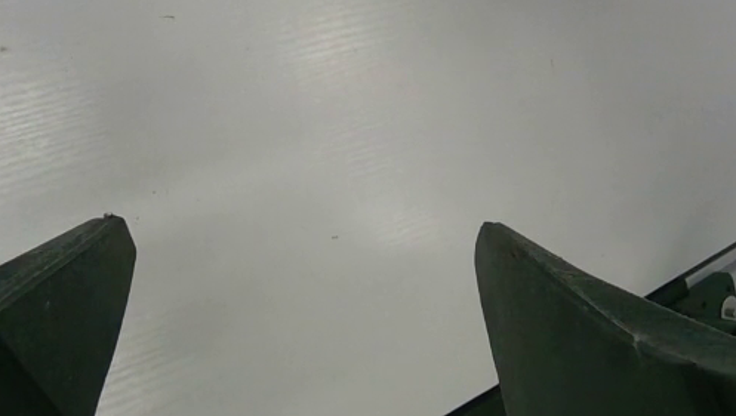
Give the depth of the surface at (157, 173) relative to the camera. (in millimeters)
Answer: 358 mm
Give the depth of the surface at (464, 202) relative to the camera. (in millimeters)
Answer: 473 mm
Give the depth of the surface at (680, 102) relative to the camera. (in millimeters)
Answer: 605 mm
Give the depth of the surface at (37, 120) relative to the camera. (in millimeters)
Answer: 325 mm
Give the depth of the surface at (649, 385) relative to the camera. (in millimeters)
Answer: 73 mm
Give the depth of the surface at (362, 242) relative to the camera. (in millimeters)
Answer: 428 mm
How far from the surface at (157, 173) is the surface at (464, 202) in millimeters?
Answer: 221 mm
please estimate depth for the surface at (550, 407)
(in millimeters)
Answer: 104 mm
